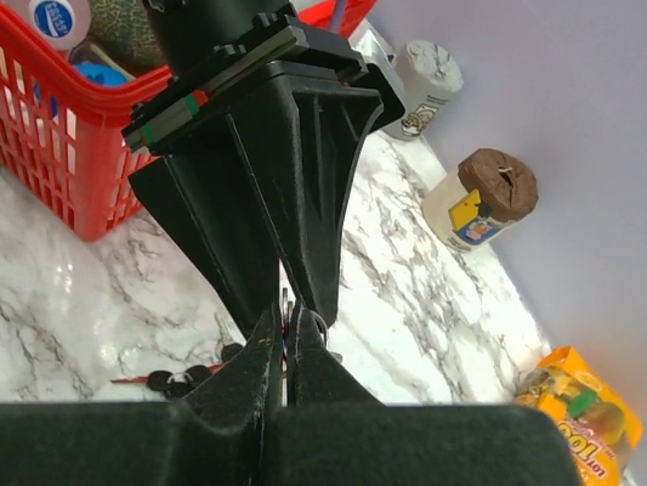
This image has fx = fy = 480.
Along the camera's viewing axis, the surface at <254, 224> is 19.2 cm out.
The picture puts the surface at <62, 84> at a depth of 26.0 cm.
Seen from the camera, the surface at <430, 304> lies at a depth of 62.9 cm.
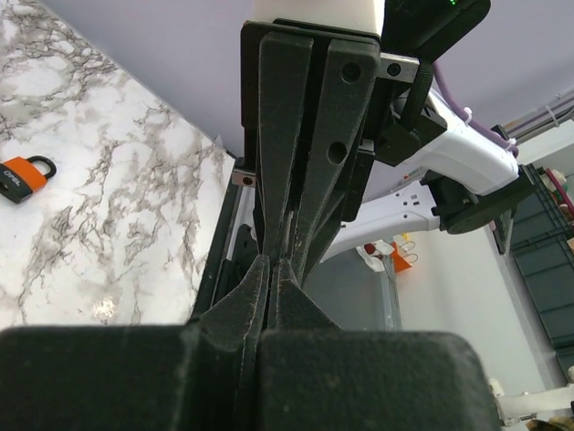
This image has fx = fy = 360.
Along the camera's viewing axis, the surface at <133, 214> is 52.0 cm out.
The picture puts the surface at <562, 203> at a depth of 218.7 cm.
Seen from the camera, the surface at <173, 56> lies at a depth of 65.6 cm.
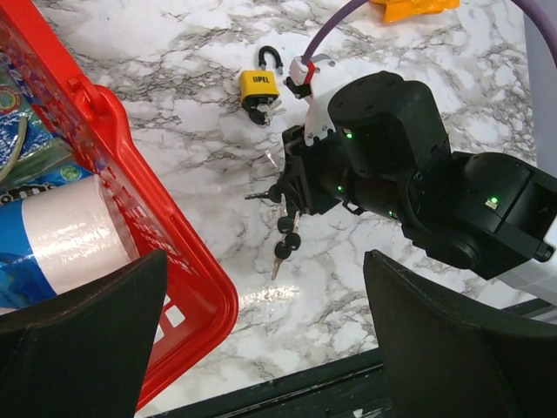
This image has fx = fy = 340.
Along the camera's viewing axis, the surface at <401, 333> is 10.3 cm out.
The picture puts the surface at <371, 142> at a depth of 24.3 cm.
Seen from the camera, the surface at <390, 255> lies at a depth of 53.7 cm.
